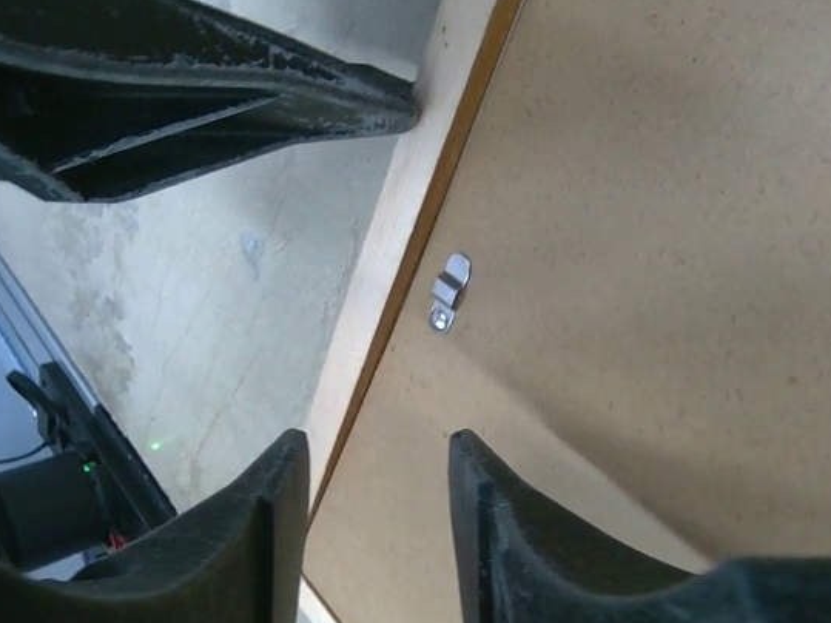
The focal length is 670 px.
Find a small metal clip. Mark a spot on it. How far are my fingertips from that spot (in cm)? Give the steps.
Where the fingertips would meet: pixel (378, 443), depth ≈ 15.0 cm
Small metal clip: pixel (452, 279), depth ≈ 17.2 cm
Ahead = object depth − fingertip depth = 17.2 − 15.0 = 2.2 cm
Right of the fingertips ≈ 1.9 cm
Down from the fingertips ≈ -4.0 cm
Straight-line distance = √(ahead² + right² + down²) = √(2.2² + 1.9² + (-4.0)²) = 4.9 cm
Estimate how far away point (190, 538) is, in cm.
8.5
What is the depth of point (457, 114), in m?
0.152
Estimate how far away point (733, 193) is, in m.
0.121
